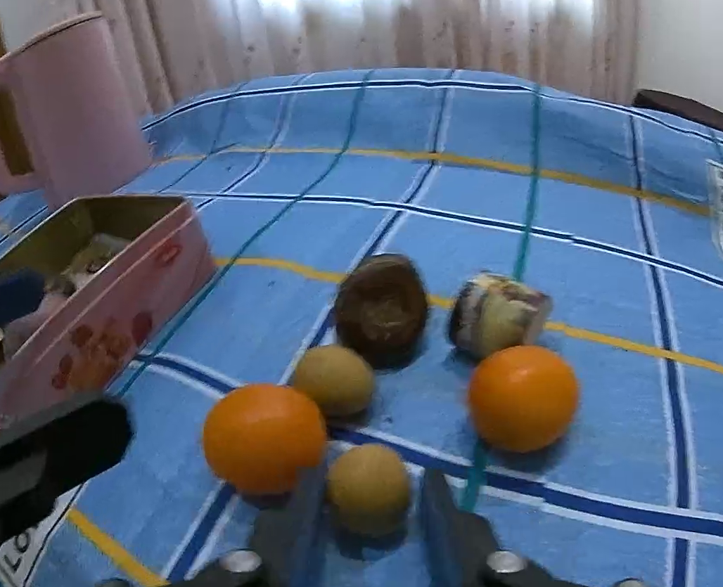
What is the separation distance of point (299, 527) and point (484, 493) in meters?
0.07

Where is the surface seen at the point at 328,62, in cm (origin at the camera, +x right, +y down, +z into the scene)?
(-9.6, -68.8, 114.1)

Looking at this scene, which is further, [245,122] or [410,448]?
[245,122]

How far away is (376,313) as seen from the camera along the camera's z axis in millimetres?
164

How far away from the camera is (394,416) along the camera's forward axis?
0.15 metres

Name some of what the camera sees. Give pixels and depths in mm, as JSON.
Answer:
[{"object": "dark brown wrinkled fruit", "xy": [382, 311], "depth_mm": 164}, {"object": "glossy orange", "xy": [264, 438], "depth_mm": 119}, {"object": "small tan-brown round fruit", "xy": [366, 489], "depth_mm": 105}]

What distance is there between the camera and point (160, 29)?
831mm

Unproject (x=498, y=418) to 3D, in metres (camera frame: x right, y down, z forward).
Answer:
(0.042, 0.037, 0.123)

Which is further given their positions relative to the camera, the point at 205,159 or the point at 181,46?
the point at 181,46

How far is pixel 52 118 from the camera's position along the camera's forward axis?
347mm

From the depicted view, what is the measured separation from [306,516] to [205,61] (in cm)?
111.3

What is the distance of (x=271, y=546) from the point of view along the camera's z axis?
3.06 inches

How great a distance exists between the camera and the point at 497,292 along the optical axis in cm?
15.0

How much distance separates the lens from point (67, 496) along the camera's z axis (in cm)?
13.0

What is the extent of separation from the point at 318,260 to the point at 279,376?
0.266 ft

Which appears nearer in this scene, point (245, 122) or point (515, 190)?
point (515, 190)

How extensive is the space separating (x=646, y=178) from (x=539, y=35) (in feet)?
5.29

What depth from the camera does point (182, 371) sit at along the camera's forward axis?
0.586 feet
